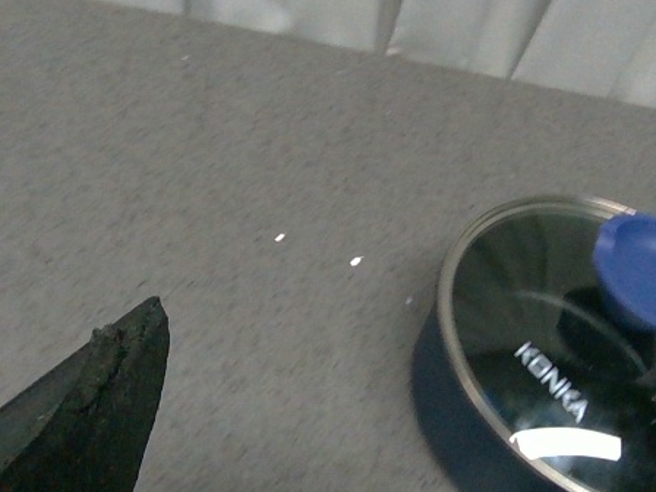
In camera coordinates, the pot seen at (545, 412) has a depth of 24.0 centimetres.
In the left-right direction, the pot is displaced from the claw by 6.9 centimetres to the right.
